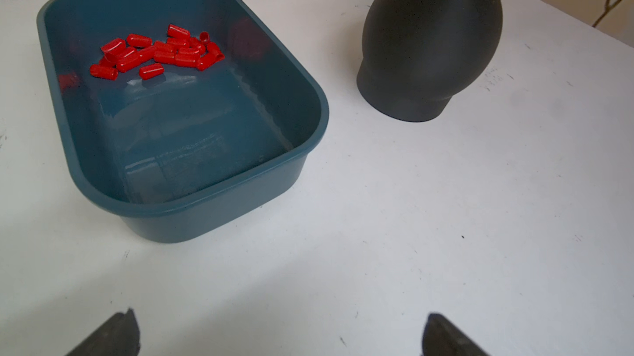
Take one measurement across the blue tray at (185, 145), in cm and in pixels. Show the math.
True size ≈ 16.5 cm
Edges: (59, 130), (307, 73)
Size in the image = sqrt((307 - 59)^2 + (130 - 73)^2) = 254 px
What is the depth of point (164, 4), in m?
0.304
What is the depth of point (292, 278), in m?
0.199
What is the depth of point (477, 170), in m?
0.271
